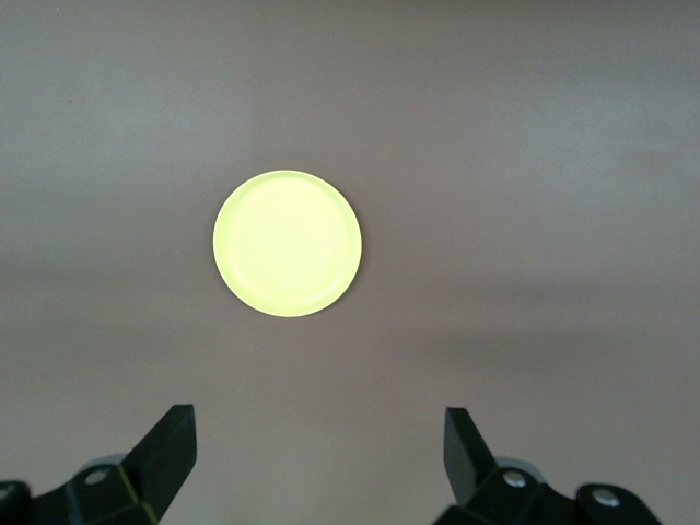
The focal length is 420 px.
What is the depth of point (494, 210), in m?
0.543
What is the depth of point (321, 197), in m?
0.531
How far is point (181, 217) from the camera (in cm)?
53.8
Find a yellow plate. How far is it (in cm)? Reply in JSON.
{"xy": [288, 240], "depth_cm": 54.1}
